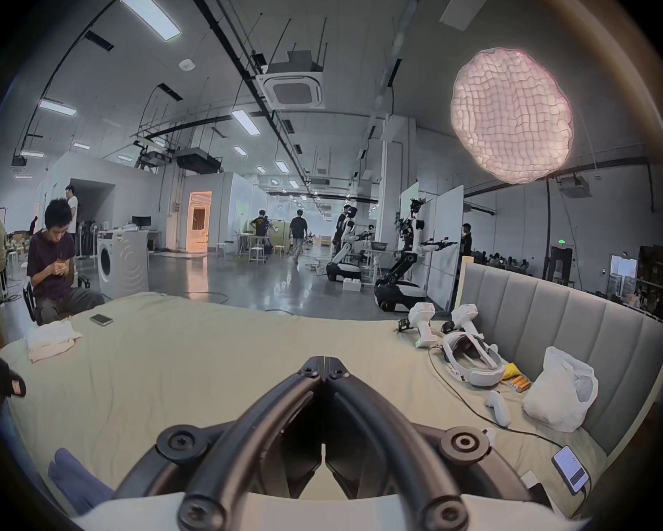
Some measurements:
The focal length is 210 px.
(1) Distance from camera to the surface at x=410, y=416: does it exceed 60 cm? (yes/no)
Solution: No
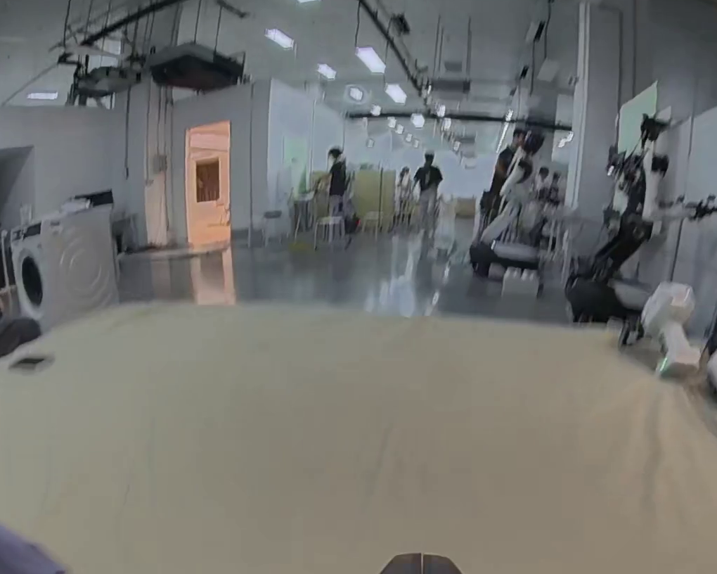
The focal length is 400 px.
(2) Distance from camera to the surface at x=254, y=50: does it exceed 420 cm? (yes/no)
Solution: Yes
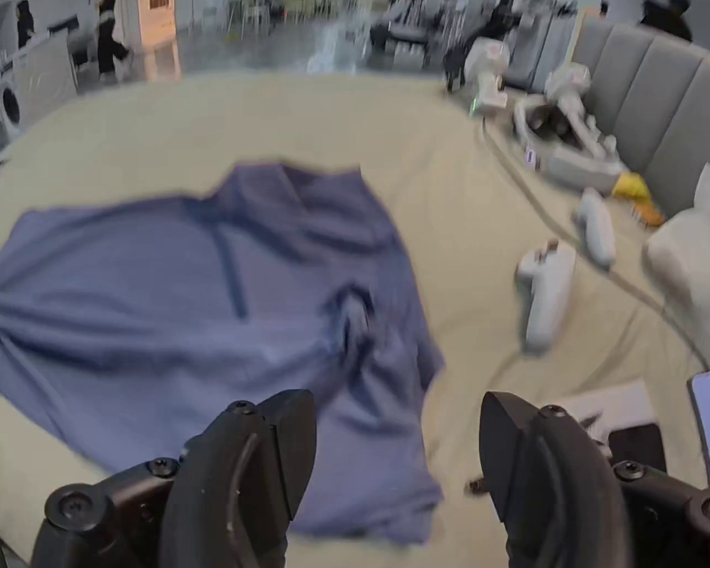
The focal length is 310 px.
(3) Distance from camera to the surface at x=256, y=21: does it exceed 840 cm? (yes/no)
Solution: No
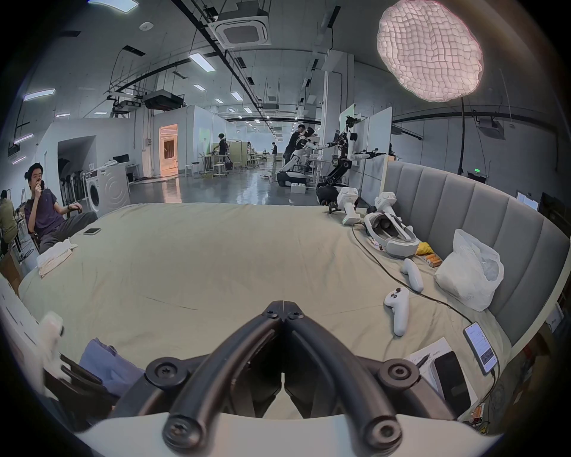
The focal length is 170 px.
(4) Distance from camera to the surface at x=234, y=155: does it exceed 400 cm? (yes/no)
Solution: Yes
